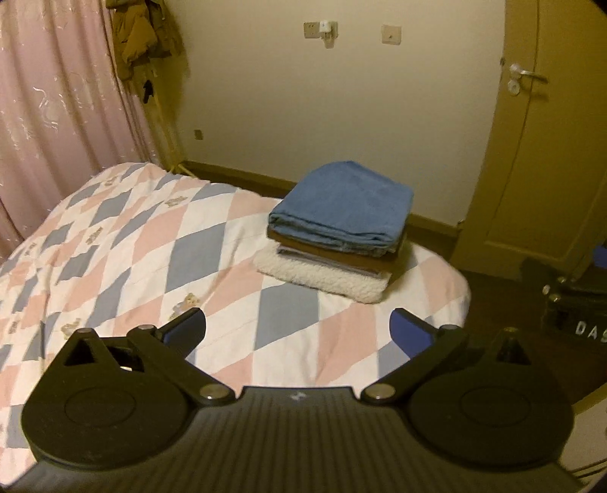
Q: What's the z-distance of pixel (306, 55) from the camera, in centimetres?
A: I'd say 122.4 centimetres.
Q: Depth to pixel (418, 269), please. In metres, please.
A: Its depth is about 0.566 metres.
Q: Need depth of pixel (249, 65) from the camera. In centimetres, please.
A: Somewhere near 139.8 centimetres.
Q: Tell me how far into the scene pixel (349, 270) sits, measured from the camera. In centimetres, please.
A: Approximately 51.6 centimetres.
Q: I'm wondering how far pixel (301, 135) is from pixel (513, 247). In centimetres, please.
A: 131.8 centimetres or so.
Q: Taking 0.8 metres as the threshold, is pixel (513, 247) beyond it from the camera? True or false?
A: true
